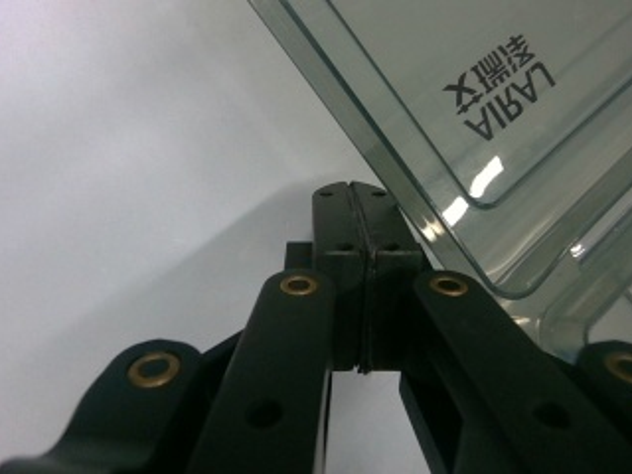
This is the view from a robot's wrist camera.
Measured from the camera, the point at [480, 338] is 2.5 inches away.
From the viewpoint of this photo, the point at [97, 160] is 4.7 inches away.
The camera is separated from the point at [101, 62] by 4.6 inches.
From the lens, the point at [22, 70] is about 4.4 inches away.
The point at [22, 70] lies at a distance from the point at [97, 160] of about 1.1 inches.
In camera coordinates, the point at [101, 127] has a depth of 4.7 inches.
